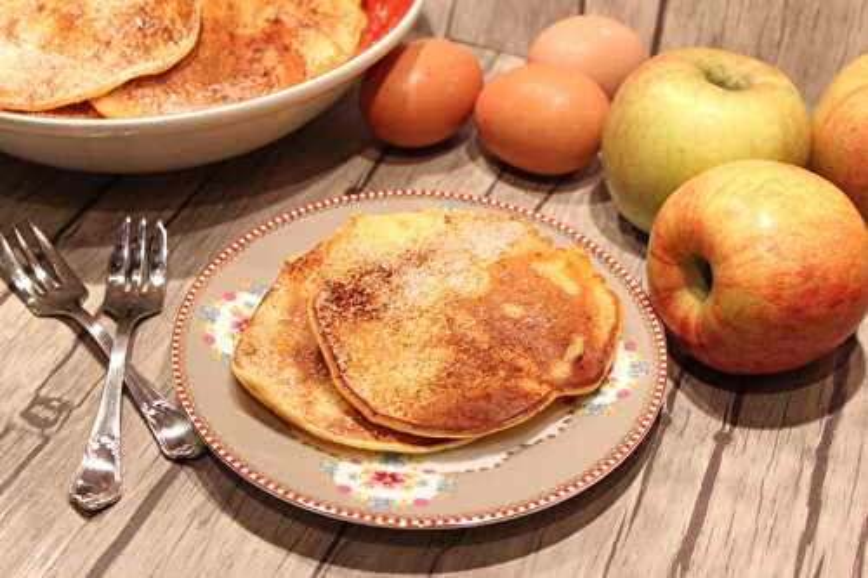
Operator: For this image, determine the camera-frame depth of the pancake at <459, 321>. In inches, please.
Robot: 22.7in.
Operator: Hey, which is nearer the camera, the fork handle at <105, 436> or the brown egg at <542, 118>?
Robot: The fork handle.
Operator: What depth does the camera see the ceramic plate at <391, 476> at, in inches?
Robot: 21.7in.
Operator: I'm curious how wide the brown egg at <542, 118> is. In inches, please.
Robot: 1.8in.
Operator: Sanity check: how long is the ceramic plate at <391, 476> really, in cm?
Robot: 16.7cm.
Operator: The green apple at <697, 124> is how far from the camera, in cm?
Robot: 63.8cm.
